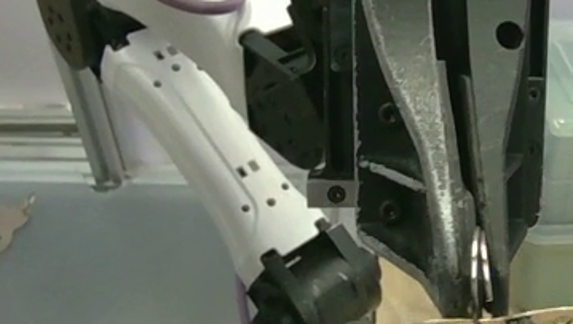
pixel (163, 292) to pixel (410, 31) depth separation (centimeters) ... 50
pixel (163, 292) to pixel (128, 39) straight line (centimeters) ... 26
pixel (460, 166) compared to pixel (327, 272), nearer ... pixel (460, 166)
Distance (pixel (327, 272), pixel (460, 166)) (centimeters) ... 33
